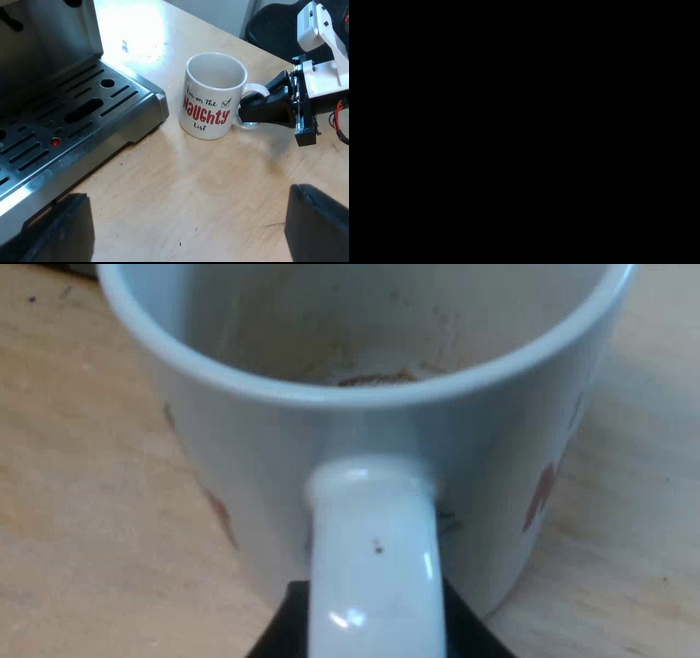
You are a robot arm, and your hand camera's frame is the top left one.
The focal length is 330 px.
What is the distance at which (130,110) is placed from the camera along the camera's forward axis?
1.351 ft

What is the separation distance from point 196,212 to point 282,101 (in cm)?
16.9

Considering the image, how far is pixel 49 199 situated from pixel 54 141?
0.212ft

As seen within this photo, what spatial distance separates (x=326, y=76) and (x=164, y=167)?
0.731 ft

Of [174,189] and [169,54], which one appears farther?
[169,54]

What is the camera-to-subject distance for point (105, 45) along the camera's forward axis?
0.600 meters

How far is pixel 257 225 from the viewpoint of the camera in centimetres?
39.0

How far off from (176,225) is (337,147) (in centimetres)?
27.6

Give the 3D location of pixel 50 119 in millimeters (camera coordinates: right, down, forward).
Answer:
(-150, -24, 389)

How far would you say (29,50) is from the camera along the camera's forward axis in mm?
386

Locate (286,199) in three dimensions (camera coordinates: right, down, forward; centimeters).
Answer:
(13.5, 7.6, 41.9)

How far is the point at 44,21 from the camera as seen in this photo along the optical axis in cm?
38.2

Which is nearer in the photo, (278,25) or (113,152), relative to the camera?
(113,152)

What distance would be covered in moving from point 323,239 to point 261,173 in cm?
35.5

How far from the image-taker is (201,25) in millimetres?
691

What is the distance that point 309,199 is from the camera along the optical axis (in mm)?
102

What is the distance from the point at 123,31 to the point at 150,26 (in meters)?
0.058

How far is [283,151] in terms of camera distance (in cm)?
47.5

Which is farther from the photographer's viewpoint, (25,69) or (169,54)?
(169,54)

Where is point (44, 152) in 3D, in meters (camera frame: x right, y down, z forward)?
(-0.145, 0.014, 0.357)

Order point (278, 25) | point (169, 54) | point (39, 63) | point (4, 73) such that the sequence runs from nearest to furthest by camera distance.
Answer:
point (4, 73)
point (39, 63)
point (169, 54)
point (278, 25)

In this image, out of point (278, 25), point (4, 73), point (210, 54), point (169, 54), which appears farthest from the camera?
point (278, 25)

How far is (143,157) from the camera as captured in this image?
43.9 cm
